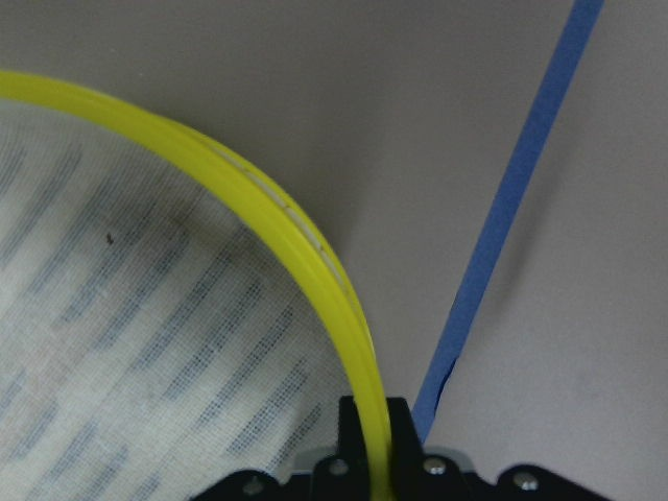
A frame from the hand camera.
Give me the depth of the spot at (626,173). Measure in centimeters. 18.6
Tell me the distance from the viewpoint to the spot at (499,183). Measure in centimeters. 18.6
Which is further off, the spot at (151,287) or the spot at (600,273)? spot at (600,273)
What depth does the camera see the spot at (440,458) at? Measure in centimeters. 11.5
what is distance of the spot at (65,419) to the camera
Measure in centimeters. 16.4
